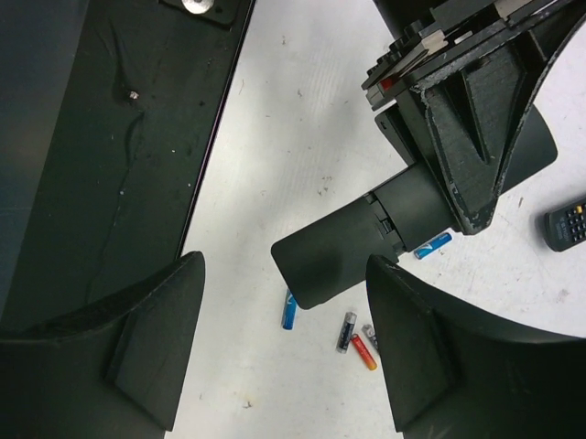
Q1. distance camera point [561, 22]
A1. That's 15.9 cm.

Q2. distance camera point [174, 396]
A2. That's 11.2 cm.

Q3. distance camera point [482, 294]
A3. That's 40.9 cm.

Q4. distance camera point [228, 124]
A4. That's 34.9 cm.

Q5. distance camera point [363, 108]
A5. That's 37.1 cm.

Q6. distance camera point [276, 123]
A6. That's 35.7 cm.

